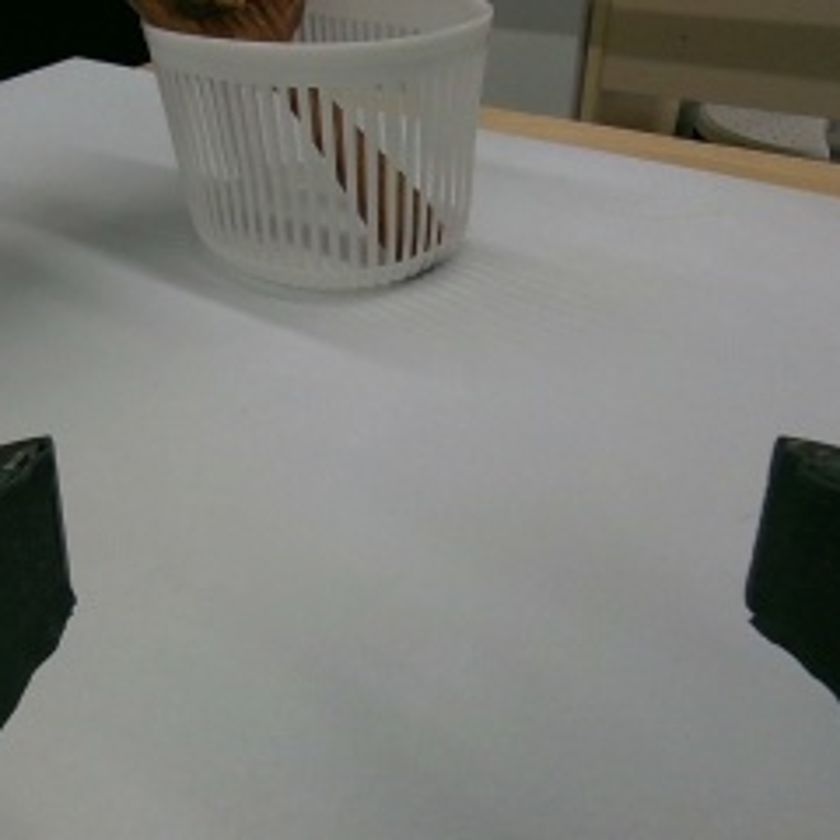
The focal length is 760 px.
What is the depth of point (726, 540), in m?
0.20
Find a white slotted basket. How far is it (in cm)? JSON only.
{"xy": [327, 120], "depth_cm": 26.1}
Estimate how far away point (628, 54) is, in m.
1.35
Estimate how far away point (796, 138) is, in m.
1.64
